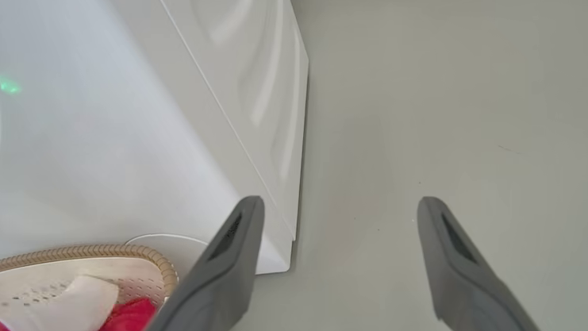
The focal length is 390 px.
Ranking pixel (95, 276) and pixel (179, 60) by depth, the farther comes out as pixel (95, 276).
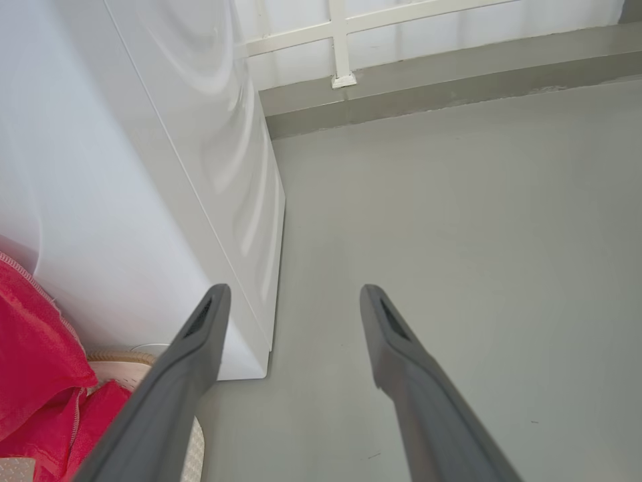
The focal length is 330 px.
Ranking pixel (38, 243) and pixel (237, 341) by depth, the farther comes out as pixel (237, 341).
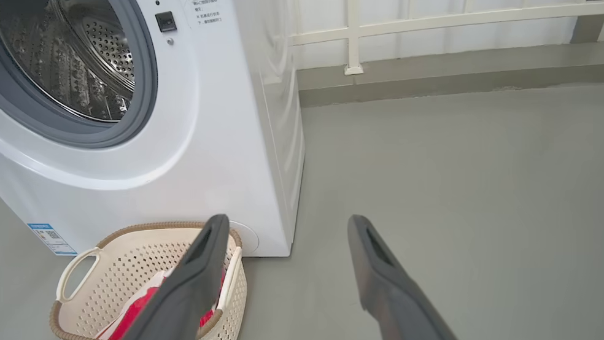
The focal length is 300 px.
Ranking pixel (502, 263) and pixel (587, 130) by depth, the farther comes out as pixel (587, 130).
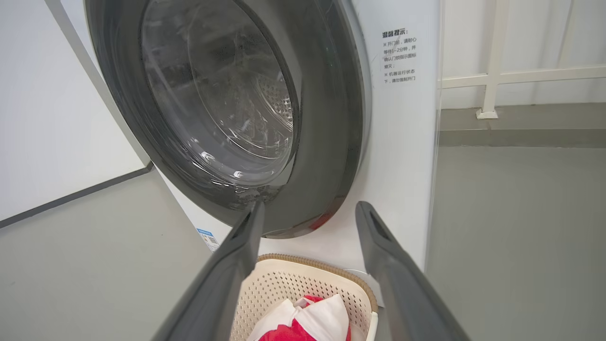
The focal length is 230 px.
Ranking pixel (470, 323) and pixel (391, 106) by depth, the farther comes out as pixel (470, 323).
